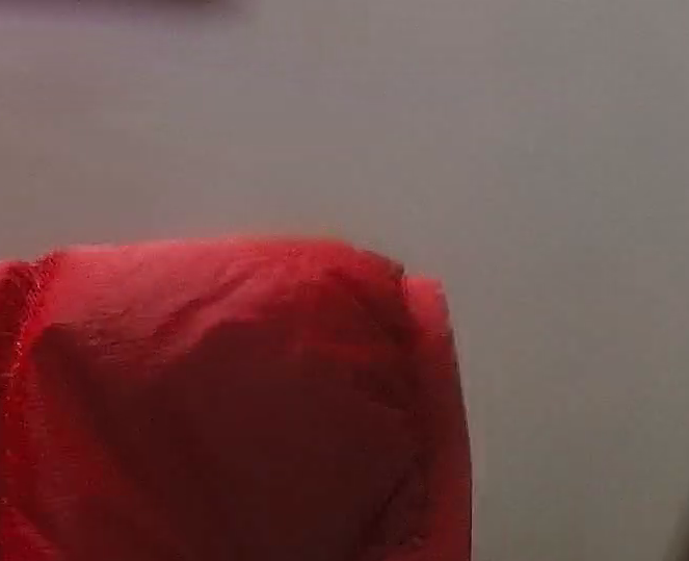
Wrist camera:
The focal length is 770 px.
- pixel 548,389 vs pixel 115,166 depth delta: 82 mm
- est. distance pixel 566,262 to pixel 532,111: 111 mm
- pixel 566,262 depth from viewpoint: 540 mm
